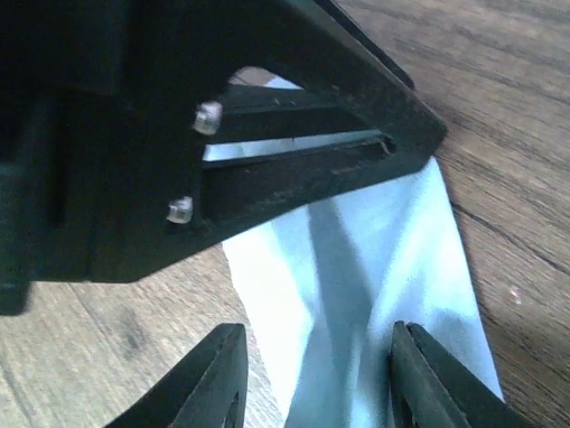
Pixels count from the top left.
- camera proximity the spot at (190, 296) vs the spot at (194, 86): spot at (194, 86)
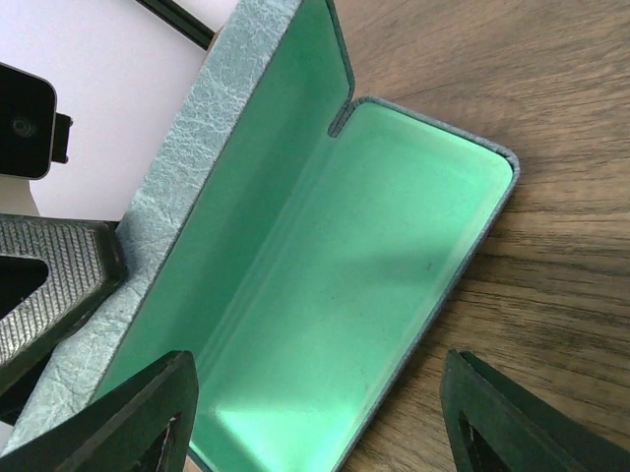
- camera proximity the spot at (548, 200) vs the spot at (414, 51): spot at (548, 200)
